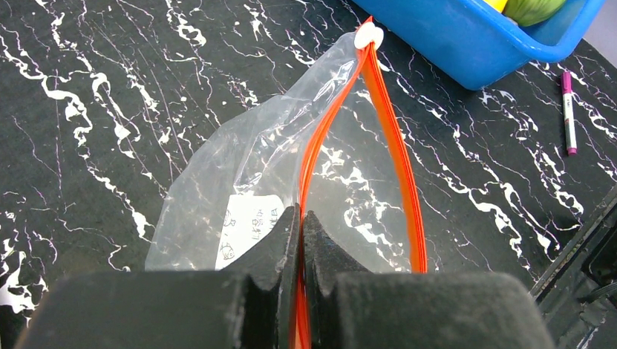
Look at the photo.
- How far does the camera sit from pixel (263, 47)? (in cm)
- 43.2 centimetres
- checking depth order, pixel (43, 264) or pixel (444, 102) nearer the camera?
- pixel (43, 264)
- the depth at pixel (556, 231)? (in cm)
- 41.6 centimetres
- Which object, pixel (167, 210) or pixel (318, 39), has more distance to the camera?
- pixel (318, 39)
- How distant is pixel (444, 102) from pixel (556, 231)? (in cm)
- 22.2 centimetres
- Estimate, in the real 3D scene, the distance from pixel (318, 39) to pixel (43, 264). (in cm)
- 41.7 centimetres
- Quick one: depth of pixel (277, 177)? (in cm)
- 37.6 centimetres
